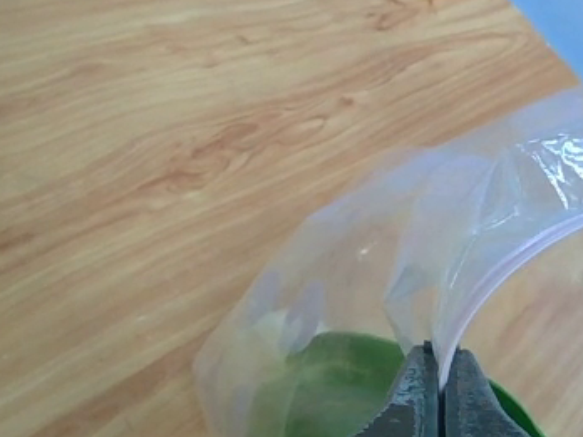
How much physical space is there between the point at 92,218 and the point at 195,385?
110mm

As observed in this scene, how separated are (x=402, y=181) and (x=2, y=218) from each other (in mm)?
245

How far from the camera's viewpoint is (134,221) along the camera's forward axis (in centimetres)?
43.8

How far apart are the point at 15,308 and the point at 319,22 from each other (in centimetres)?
31.9

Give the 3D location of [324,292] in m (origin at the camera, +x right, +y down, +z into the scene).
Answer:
(0.021, 0.045, 0.443)

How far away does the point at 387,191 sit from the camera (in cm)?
50.3

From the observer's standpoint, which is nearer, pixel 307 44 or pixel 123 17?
pixel 123 17

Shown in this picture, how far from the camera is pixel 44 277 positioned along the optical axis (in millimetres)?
404

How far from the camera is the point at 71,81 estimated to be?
0.48m

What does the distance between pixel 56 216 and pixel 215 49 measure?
17.4cm

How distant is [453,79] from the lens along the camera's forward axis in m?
0.61

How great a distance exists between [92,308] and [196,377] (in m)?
0.06

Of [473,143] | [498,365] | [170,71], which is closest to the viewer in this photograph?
[498,365]

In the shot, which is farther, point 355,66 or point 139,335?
point 355,66

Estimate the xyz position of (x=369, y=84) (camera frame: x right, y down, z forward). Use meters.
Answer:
(0.062, -0.103, 0.568)

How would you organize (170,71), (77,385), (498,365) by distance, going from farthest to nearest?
1. (170,71)
2. (498,365)
3. (77,385)

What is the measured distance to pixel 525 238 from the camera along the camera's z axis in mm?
131

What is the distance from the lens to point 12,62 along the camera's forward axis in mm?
472

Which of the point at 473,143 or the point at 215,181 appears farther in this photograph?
the point at 473,143

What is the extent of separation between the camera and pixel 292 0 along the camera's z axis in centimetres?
59.0

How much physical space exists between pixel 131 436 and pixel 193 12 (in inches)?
12.03

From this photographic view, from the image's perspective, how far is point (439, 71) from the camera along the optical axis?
605 millimetres

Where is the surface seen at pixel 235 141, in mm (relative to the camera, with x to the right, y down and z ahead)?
(-33, -49, 494)
